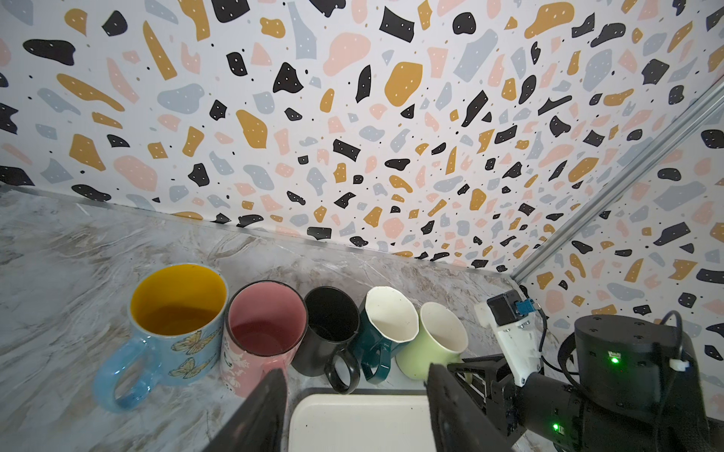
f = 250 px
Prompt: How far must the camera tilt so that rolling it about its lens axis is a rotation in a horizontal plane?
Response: approximately 56°

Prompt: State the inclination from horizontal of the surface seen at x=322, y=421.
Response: approximately 1°

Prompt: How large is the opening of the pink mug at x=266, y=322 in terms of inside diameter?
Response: approximately 82 millimeters

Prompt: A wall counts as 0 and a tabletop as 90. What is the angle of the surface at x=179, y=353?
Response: approximately 1°

